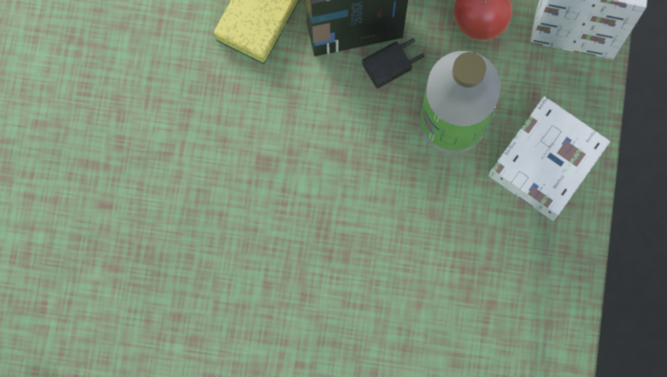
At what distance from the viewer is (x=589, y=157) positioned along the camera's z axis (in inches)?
56.98

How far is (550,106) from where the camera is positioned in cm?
145.8

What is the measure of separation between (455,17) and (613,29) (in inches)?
6.49

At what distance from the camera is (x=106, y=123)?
1.492 m

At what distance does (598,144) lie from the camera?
1450mm

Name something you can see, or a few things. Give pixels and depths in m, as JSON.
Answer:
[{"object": "bottle", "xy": [458, 101], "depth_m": 1.334}]

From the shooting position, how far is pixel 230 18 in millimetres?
1485

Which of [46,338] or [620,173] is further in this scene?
[620,173]

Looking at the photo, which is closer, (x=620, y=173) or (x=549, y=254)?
(x=549, y=254)

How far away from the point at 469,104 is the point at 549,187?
15.8 cm

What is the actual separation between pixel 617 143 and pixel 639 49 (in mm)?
1045

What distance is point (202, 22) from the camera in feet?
4.967

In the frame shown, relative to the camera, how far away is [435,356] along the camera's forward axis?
1.441 metres

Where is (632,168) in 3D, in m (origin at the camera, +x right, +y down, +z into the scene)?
(0.506, -0.034, 2.442)

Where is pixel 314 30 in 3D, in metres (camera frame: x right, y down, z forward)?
(-0.019, -0.156, 1.419)

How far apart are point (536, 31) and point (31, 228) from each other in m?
0.552

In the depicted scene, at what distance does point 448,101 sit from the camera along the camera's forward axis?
1.340 metres
